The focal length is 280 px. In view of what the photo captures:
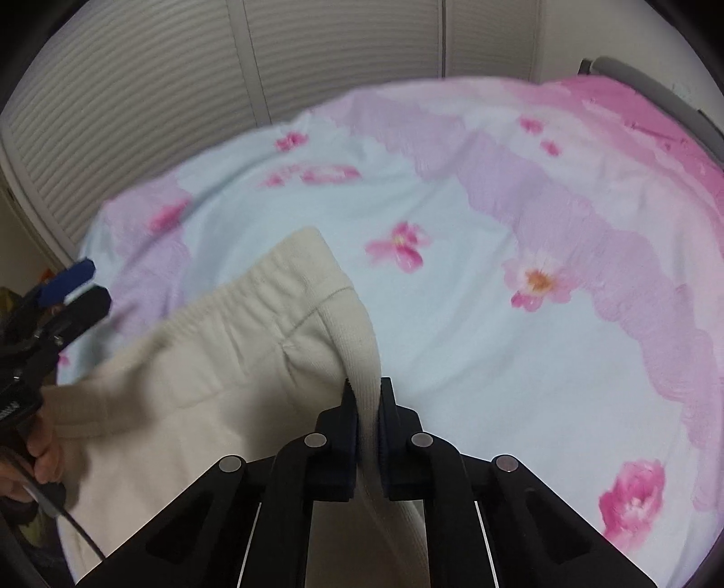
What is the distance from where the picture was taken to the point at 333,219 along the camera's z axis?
0.22m

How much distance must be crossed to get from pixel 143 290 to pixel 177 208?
0.11 m

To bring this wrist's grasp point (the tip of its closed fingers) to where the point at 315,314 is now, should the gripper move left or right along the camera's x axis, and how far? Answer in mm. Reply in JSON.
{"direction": "left", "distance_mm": 23}

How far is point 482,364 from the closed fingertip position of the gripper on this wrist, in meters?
0.07

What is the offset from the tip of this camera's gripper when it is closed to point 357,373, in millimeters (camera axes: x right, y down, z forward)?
(-4, -14, -27)

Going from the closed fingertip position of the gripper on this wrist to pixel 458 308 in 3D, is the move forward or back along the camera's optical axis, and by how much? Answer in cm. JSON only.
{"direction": "forward", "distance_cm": 4.4}

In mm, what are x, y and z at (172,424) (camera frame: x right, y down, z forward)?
(-125, 73, 137)

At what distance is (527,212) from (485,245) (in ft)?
0.22

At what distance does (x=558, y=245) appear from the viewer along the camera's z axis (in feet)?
0.60

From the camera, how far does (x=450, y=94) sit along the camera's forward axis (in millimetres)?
387

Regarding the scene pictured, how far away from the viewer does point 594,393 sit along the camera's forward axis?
116 millimetres

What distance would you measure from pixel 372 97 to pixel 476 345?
47.0 centimetres

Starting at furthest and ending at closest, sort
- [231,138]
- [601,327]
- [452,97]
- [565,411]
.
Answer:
[231,138], [452,97], [601,327], [565,411]

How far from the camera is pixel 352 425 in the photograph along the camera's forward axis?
0.274ft

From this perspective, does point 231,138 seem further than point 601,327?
Yes

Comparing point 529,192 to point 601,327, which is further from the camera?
point 529,192

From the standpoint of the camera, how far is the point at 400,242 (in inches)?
7.91

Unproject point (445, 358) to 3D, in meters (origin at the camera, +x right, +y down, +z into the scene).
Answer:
(0.048, 0.028, 0.159)

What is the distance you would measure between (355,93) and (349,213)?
38.1 cm

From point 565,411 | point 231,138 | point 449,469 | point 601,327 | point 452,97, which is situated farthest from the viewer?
point 231,138

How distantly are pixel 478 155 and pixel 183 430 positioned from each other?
1.188ft

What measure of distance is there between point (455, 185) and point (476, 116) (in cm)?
18.9

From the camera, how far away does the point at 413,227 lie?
0.21 meters

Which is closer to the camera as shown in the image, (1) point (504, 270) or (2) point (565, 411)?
(2) point (565, 411)

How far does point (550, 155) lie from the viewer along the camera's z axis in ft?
0.80

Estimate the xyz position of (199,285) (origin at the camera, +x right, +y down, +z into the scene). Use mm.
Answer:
(-137, -22, 201)

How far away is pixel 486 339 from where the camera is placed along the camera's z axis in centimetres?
16.1
